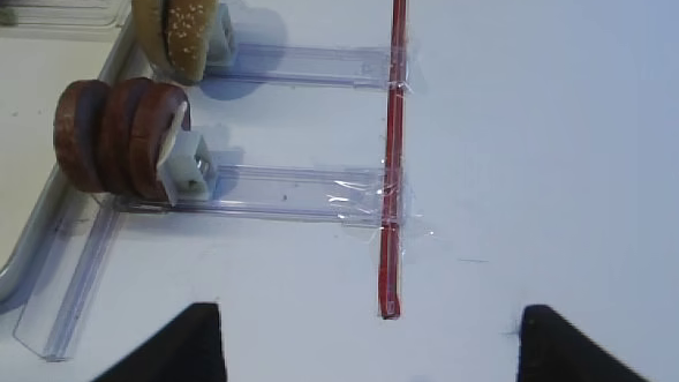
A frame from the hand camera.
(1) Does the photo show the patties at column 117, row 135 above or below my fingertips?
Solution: Above
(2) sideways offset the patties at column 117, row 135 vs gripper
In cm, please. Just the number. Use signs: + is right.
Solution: -12.5
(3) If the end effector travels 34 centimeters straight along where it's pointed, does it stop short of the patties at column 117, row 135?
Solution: No
